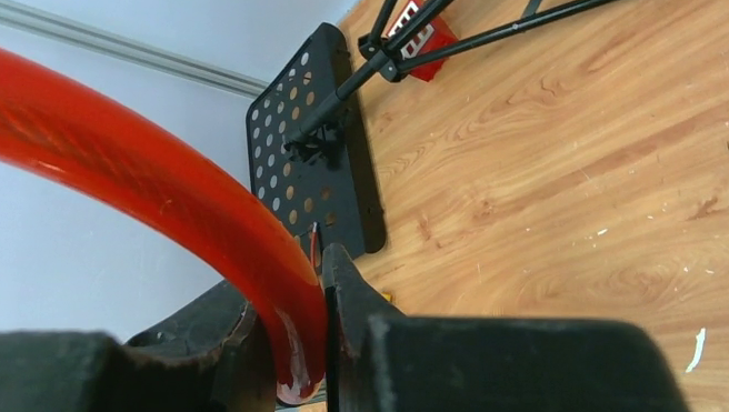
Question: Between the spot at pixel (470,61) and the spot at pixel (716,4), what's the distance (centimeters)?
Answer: 23.6

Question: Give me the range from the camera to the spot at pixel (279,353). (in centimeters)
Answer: 9.6

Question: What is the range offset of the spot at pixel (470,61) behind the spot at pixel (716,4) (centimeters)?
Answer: 18.8

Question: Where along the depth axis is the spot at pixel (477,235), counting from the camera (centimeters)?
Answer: 51.9

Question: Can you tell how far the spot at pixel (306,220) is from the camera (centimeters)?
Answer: 71.5

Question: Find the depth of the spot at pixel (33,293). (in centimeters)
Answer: 62.6

